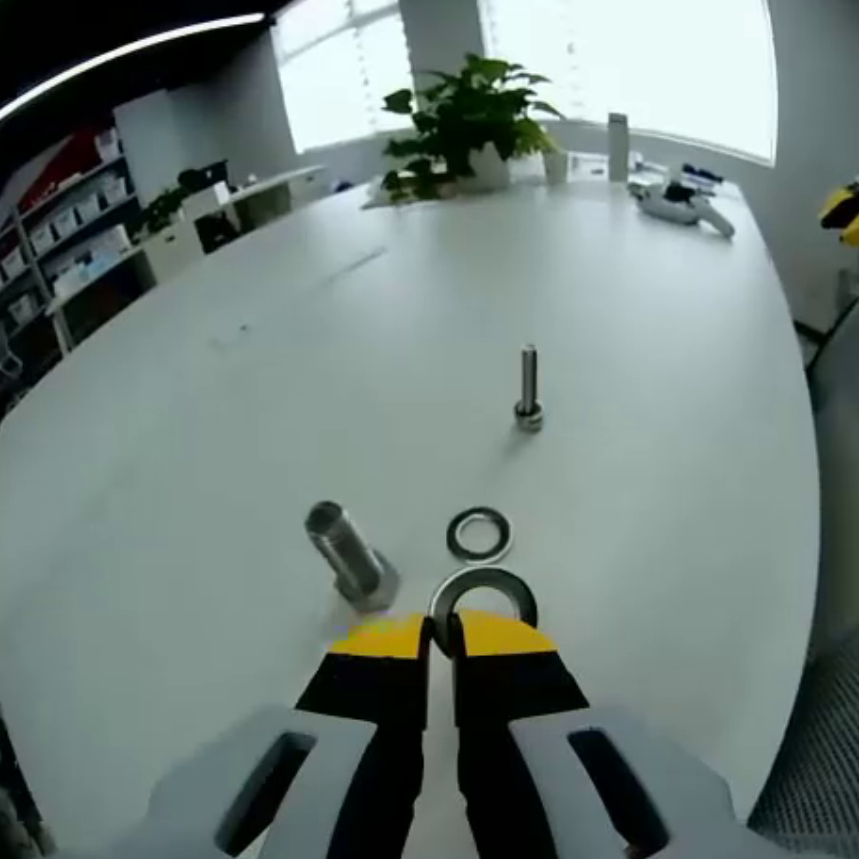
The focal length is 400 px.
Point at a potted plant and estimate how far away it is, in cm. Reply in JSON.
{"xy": [473, 123], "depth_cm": 66.3}
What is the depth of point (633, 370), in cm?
29.3
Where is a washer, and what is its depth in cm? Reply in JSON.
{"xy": [481, 513], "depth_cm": 22.3}
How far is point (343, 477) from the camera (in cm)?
25.7
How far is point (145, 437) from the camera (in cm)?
32.7
